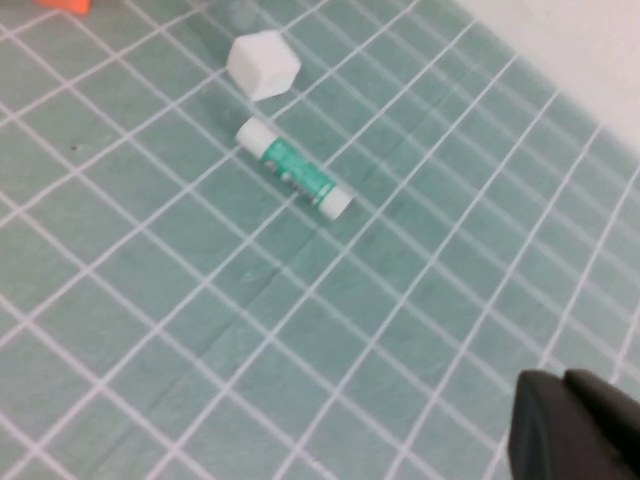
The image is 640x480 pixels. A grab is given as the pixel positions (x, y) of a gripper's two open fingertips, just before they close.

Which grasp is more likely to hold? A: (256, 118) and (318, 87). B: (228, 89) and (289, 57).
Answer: B

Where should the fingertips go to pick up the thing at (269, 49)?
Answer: [[224, 101], [292, 47]]

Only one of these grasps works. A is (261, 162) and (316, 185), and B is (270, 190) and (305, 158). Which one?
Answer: B

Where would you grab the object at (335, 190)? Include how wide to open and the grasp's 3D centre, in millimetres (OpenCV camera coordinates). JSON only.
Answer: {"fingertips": [[269, 196], [312, 158]], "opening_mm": 48, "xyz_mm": [-14, -48, 401]}

